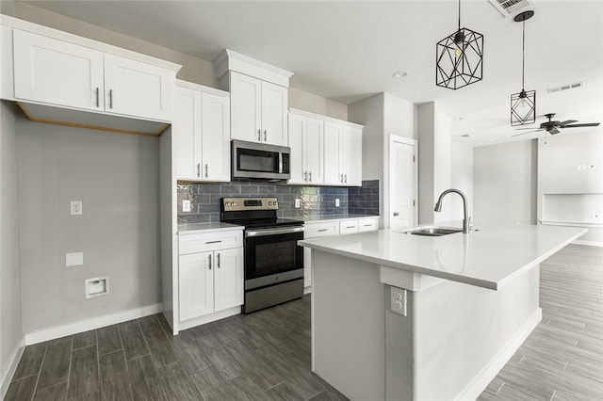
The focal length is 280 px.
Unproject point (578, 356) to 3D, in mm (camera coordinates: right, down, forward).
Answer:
(2115, 1189, 2146)

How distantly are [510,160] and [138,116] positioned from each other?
930 centimetres

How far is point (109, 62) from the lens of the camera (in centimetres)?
218

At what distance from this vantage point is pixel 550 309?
9.84ft

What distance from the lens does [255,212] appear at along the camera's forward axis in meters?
3.50

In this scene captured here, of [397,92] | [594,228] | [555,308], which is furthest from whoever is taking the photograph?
[594,228]

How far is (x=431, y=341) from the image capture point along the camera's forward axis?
4.63 feet

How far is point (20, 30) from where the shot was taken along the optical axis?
6.11ft

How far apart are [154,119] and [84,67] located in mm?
559

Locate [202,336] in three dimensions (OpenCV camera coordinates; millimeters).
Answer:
(-869, 1190, 2461)

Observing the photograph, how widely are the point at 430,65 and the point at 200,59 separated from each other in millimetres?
2694

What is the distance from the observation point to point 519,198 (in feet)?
25.9

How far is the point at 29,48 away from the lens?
189 centimetres

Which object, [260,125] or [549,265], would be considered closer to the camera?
[260,125]

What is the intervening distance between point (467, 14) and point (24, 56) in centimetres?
339

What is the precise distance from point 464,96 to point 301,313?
4.08m

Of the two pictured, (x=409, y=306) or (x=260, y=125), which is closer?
(x=409, y=306)

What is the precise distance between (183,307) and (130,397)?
32.8 inches

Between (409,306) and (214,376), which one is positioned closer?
(409,306)

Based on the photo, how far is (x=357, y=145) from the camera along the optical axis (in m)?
4.46

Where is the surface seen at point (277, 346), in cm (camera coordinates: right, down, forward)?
(-19, 118, 226)

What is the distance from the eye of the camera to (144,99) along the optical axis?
2340 millimetres

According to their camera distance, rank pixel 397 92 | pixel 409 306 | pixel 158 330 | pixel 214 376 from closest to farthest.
1. pixel 409 306
2. pixel 214 376
3. pixel 158 330
4. pixel 397 92
